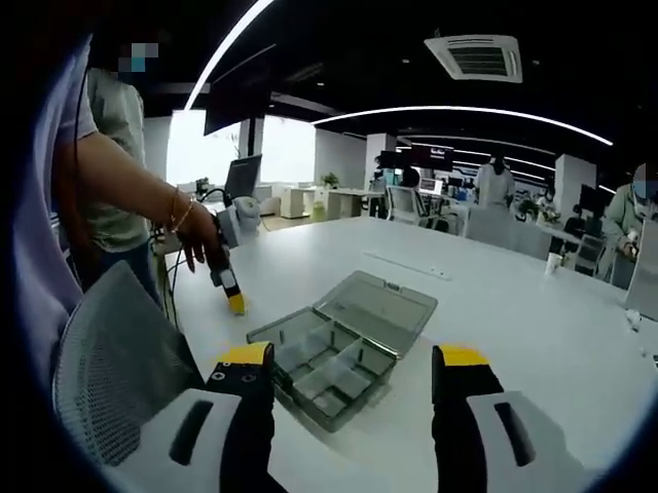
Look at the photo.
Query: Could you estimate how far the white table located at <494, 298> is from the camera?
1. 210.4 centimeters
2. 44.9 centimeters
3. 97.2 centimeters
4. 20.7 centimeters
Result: 2. 44.9 centimeters
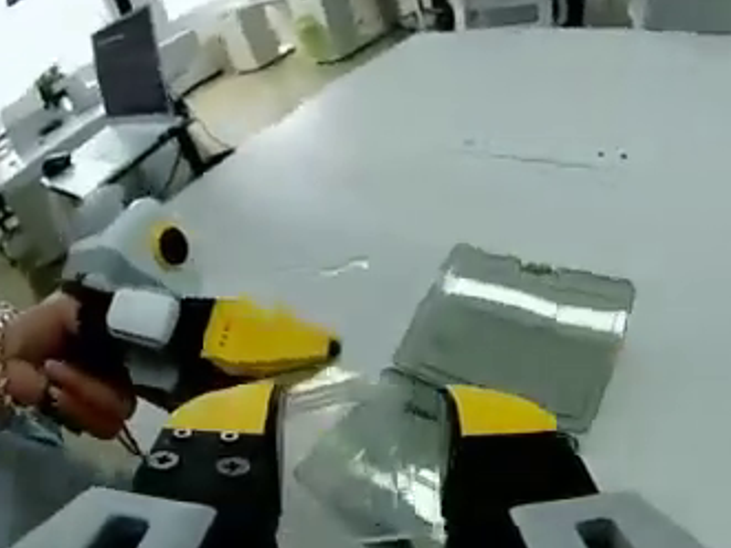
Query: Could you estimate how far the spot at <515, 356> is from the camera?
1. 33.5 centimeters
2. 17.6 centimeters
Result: 1. 33.5 centimeters
